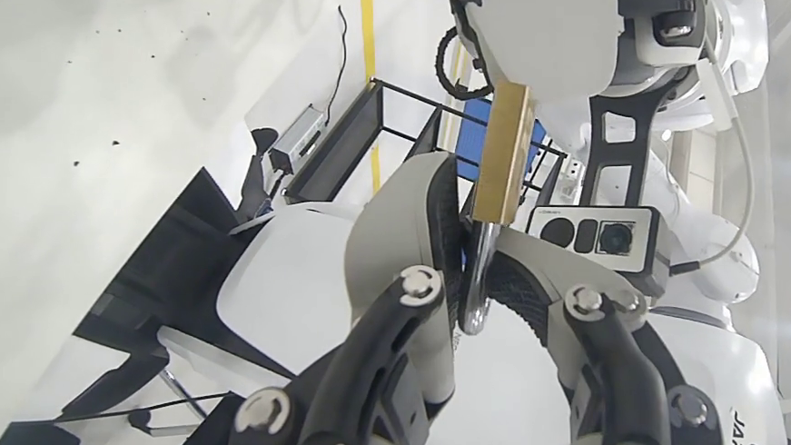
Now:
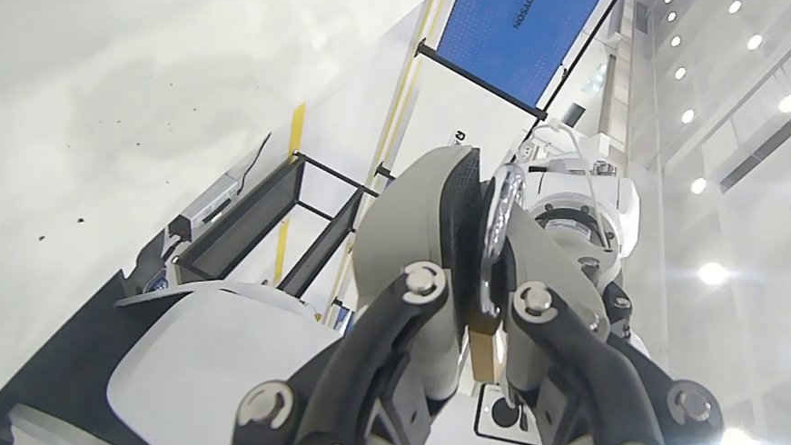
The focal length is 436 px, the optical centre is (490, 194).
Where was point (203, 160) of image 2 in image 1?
[238, 72]
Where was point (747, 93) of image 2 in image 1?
out of view
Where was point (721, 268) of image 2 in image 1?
out of view
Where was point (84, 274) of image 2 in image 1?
[142, 199]
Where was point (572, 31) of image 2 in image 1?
out of view
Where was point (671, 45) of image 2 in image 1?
out of view
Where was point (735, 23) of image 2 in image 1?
out of view
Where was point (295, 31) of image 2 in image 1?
out of view
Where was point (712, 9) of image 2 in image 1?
out of view
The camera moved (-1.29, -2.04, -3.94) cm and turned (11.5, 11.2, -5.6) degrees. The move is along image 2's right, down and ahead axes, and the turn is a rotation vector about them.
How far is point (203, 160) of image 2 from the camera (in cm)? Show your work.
Match in image 1: (238, 72)
Lens distortion: small
With the camera's turn undone = (238, 72) rotated by (-11.5, -11.2, 5.6) degrees = (134, 122)
Shift in x = 134 − 203 = -69 px
Pixels from centre = 134 − 490 = -356 px
Depth = (focal length × move right − pixels from centre × move ahead) ÷ shift = (436 × (-1.29) − (-356) × (-3.94)) ÷ (-69) = (-562.44 − 1402.64) ÷ (-69) = -1965.08 ÷ (-69) = 28.5 cm
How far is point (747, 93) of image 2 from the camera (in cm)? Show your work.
Match in image 1: out of view, so can't triangulate
Depth ≈ 976.3 cm
